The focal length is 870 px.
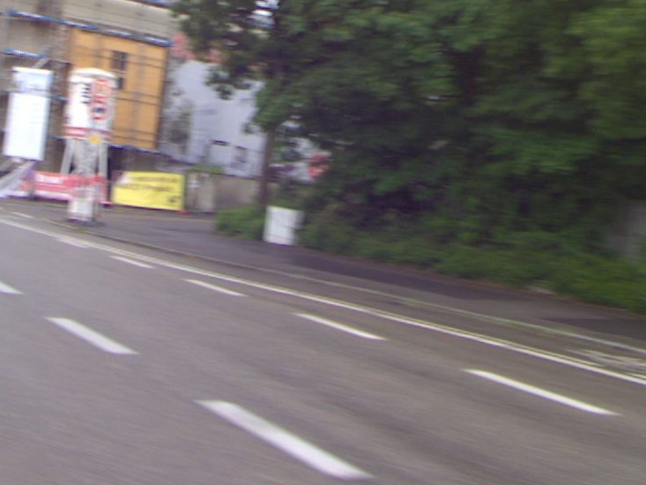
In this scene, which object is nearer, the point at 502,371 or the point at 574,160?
the point at 502,371

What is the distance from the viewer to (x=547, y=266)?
1890cm

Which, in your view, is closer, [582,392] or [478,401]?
[478,401]

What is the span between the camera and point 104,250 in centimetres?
1811

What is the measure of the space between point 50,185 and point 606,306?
96.9ft

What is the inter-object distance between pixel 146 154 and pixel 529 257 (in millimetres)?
33905

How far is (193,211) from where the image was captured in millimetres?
44131

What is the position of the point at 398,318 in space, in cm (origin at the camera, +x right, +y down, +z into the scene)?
(106, 107, 1337)

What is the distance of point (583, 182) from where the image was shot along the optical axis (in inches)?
750

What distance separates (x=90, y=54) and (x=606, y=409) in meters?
41.0

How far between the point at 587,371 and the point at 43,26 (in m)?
40.8

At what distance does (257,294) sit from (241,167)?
39.1 m

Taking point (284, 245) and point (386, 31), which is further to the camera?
point (284, 245)

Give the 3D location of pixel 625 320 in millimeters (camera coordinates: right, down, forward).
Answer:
(5206, 1288, 16612)

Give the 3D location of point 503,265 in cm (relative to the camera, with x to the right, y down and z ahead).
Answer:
(377, 46, 1977)

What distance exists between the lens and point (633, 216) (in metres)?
19.5

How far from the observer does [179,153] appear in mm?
49876

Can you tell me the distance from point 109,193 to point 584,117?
32669mm

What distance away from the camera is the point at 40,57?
4423cm

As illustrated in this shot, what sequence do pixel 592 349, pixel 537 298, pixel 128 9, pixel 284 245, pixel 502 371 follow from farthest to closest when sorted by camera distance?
pixel 128 9 > pixel 284 245 > pixel 537 298 > pixel 592 349 > pixel 502 371

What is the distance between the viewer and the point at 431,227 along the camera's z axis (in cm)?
2170

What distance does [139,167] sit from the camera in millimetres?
49694

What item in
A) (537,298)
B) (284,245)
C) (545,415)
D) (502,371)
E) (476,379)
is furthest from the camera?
(284,245)
